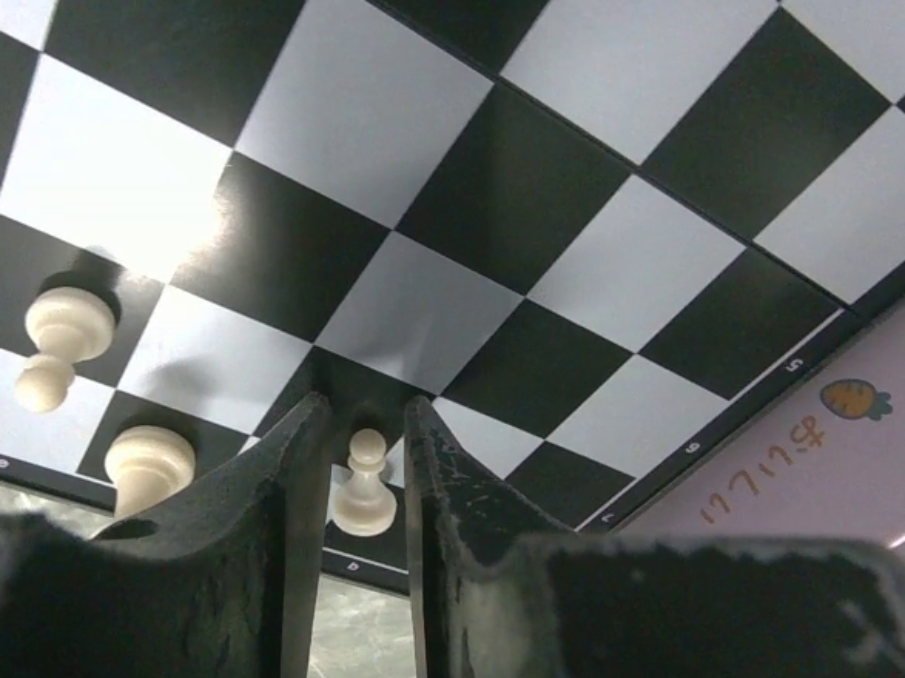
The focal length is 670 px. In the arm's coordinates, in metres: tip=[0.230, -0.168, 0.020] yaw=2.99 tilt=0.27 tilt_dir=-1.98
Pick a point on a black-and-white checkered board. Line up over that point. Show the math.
Black-and-white checkered board: pixel (538, 185)
Spot straight below the gripper: (367, 399)
Gap right in the image ≈ 0.032 m
Gap up in the image ≈ 0.051 m
Image right, in the arm's axes = (cos(yaw), sin(yaw)) = (cos(2.99), sin(2.99)) = (-0.989, 0.151)
Image up, in the arm's axes = (-sin(yaw), cos(yaw)) = (-0.151, -0.989)
Move = gap right × image right + gap up × image up = 0.032 × (-0.989, 0.151) + 0.051 × (-0.151, -0.989) = (-0.039, -0.046) m
New position = tip + move = (0.230, -0.168) + (-0.039, -0.046) = (0.191, -0.214) m
Length of the move = √((-0.039)² + (-0.046)²) = 0.060 m
Lined up before the move (within 0.02 m)? 0.060 ≥ 0.02, so no
